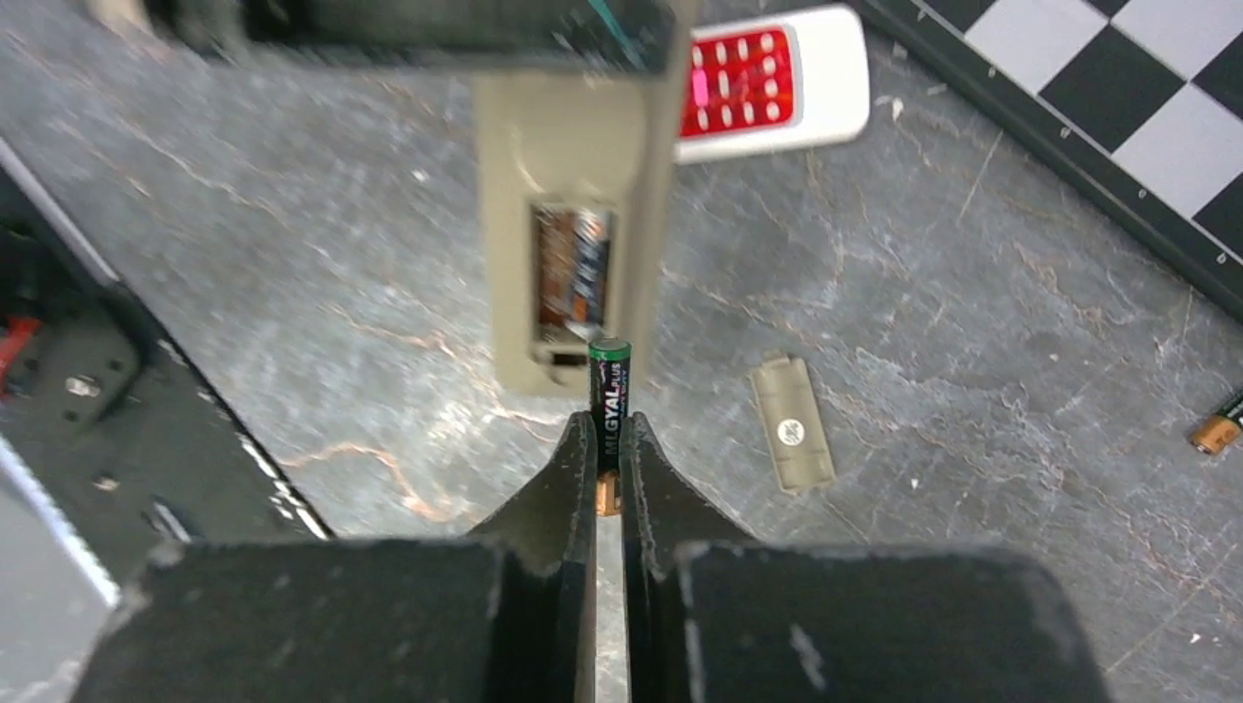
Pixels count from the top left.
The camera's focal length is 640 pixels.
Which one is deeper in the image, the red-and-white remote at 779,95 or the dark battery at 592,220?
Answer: The red-and-white remote
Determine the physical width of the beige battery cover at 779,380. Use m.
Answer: Approximately 0.024 m
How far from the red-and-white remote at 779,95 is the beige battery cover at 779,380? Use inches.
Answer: Approximately 4.7 in
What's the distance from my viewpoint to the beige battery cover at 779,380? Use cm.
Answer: Approximately 27.6 cm
